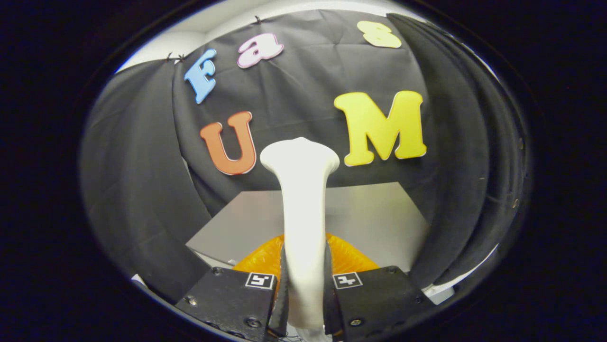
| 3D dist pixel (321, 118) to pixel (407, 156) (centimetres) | 37.9 |
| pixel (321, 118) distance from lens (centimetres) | 51.9 |
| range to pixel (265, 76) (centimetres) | 46.1 |
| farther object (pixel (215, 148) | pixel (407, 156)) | pixel (215, 148) |
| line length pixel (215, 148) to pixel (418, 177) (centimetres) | 92.4 |
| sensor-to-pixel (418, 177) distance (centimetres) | 54.8 |
